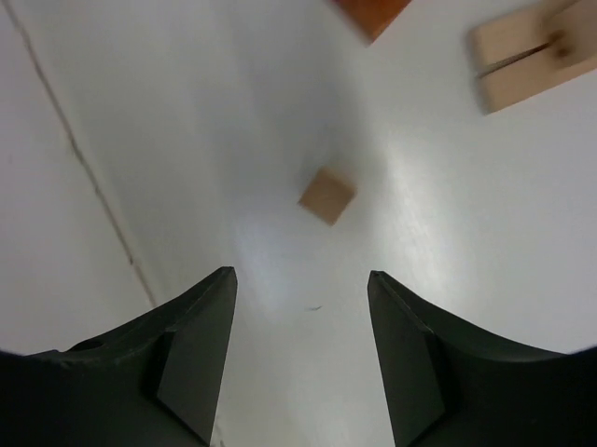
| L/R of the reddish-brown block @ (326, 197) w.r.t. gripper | Right. |
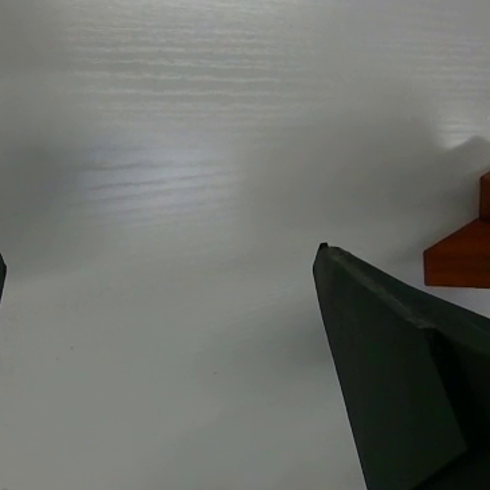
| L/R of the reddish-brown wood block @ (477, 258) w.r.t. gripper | Right. |
